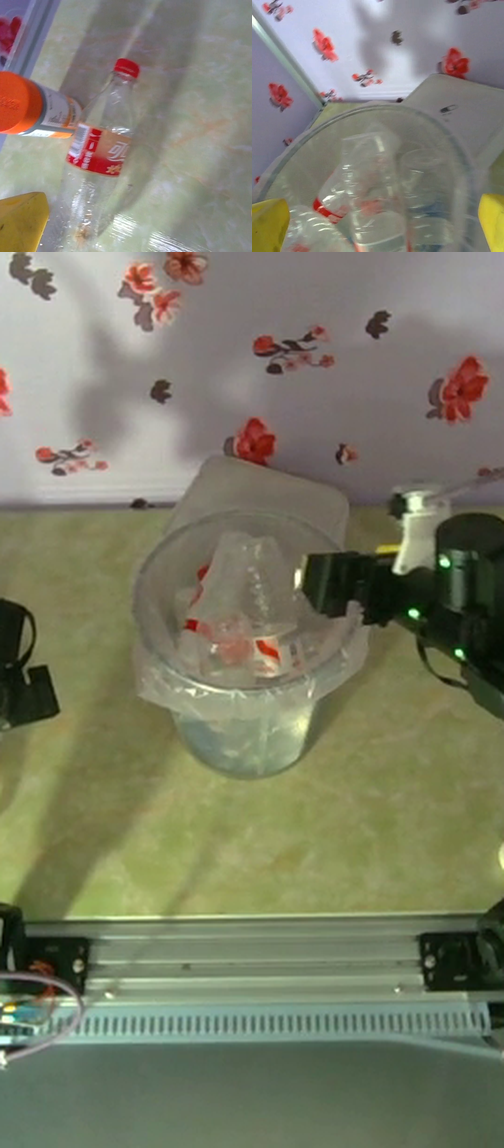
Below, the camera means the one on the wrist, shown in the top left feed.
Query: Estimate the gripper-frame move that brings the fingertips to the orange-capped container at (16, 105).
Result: Left 0.108 metres; up 0.006 metres; forward 0.081 metres
